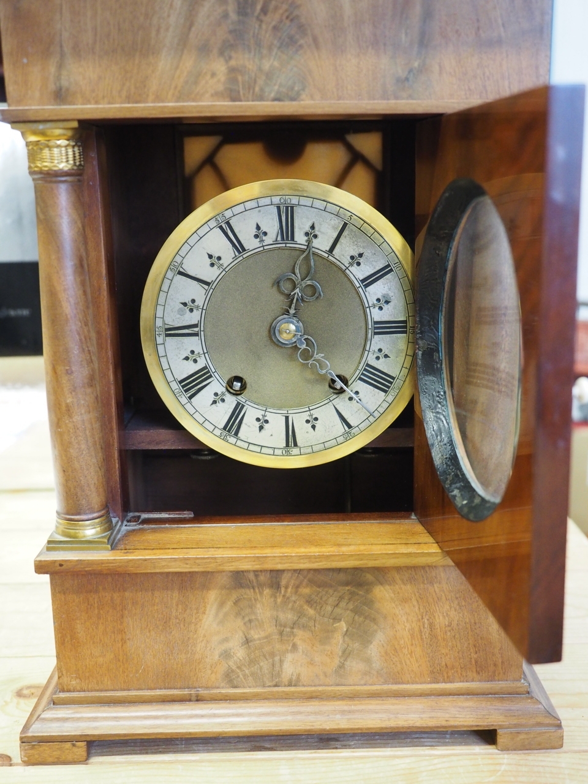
What's the length of the vector from the brass bezel ring at (x=166, y=262) to the wooden foot block at (x=529, y=739), in cm? No need to be exact.
Answer:
33 cm.
What depth does the camera see the clock dial at, in cm? No need to be exact.
Answer:
70 cm.
The clock dial at (x=282, y=324) and the clock base molding at (x=291, y=720): distance, in cm? No need to be exact.
Answer:
22 cm.
